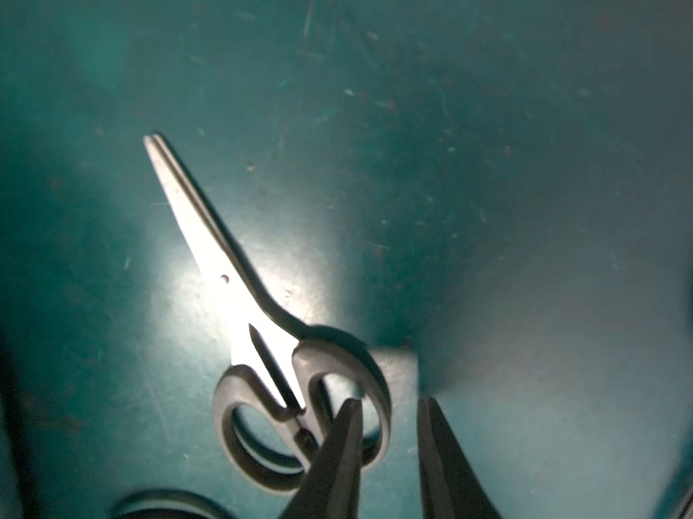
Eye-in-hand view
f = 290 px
whats closer to the camera pixel column 411, row 75 or pixel column 568, row 382 -> Pixel column 411, row 75
Depth of pixel column 60, row 131 from the viewer? -> 8.8 cm
What's the distance from my viewpoint to pixel column 50, row 93? -> 8.5 cm
